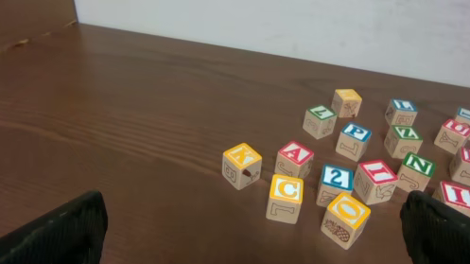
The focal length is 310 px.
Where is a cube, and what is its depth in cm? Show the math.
Pixel: (296, 157)
Endpoints: (277, 156), (312, 162)
Size in the image = sqrt((312 - 277)^2 + (162 - 156)^2) = 36 px
Actual size ≈ 3.7 cm
Distance = focal length * actual size / size in the image = 310 * 3.7 / 36 = 31.9 cm
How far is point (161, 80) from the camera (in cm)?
49.3
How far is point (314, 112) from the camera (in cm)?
39.8
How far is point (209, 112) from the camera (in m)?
0.430
